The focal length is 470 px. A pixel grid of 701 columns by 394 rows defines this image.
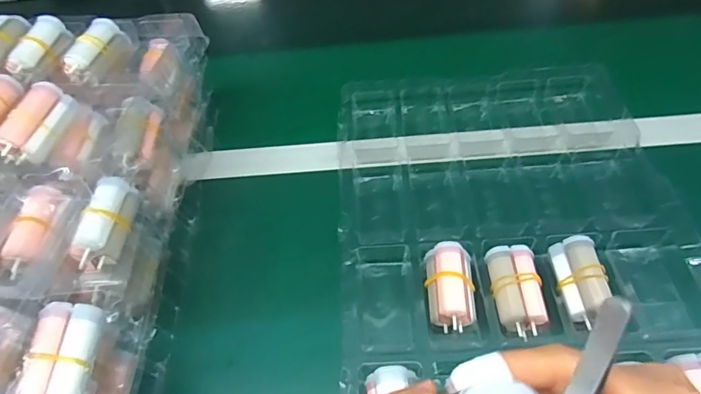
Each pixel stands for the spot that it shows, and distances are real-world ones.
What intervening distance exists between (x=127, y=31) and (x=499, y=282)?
40.5 cm

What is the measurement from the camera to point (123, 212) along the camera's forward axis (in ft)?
1.137

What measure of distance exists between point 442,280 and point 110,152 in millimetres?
284

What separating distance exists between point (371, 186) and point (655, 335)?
10.29 inches

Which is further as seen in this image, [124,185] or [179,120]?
[179,120]

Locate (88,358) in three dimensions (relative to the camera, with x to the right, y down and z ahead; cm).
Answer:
(-15.6, 9.6, 27.8)

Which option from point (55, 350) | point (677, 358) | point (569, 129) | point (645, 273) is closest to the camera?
point (55, 350)

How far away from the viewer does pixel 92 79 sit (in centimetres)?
40.8

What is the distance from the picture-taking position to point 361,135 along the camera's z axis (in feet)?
1.651

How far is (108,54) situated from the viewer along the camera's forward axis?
1.387ft

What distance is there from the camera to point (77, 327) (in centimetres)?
28.3

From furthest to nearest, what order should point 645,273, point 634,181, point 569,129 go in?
1. point 569,129
2. point 634,181
3. point 645,273

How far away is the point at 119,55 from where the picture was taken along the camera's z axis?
1.426 ft

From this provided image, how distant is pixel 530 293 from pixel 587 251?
0.059m

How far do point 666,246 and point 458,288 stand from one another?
0.182 m

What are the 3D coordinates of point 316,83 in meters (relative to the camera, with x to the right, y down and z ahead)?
(-0.091, -0.304, 1.243)

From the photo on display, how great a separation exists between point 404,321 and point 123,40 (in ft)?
1.191

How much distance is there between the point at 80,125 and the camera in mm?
404

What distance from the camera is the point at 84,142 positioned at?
397 millimetres

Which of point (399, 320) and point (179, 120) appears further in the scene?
point (179, 120)

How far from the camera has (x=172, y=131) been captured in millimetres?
461

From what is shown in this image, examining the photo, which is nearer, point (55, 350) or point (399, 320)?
point (55, 350)

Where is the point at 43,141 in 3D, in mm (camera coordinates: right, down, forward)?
(-233, -42, 354)
